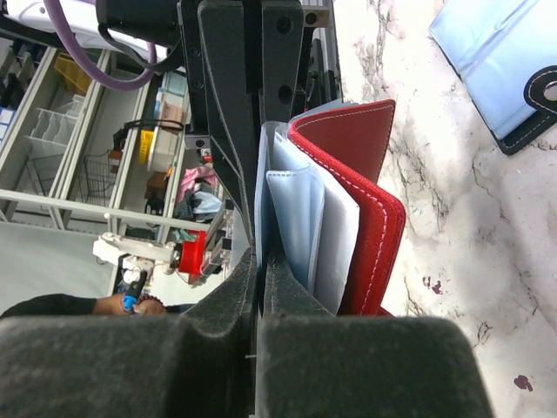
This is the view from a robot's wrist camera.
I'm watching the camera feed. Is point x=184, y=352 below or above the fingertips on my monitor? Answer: Below.
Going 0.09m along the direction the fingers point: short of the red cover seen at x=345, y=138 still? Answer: No.
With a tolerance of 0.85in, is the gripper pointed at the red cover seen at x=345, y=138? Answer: No.
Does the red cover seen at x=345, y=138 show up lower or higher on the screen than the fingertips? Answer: Higher.
